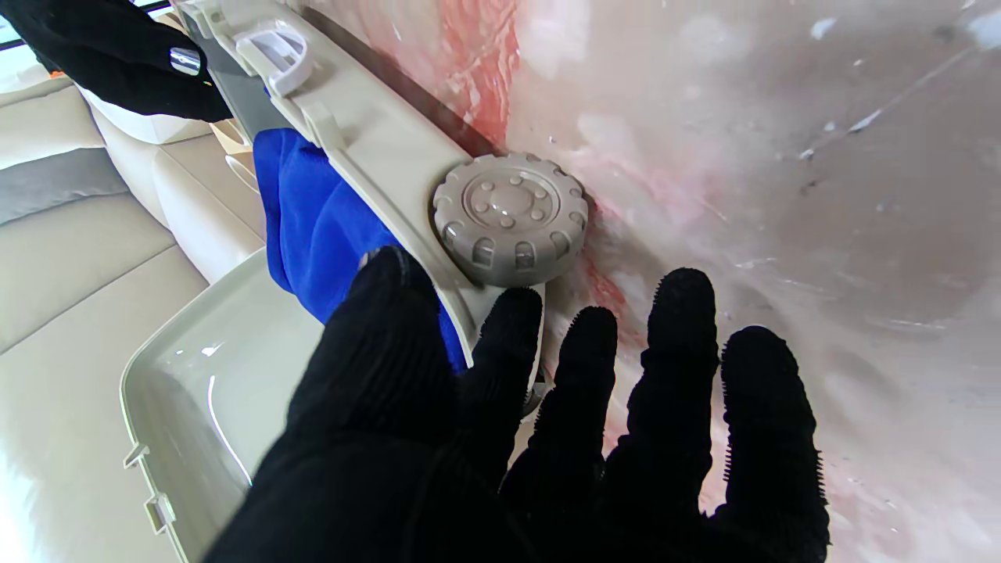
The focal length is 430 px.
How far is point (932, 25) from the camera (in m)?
0.074
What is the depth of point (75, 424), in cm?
38.8
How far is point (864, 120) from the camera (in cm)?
9.0
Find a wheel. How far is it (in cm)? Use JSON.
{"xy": [509, 218], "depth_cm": 15.0}
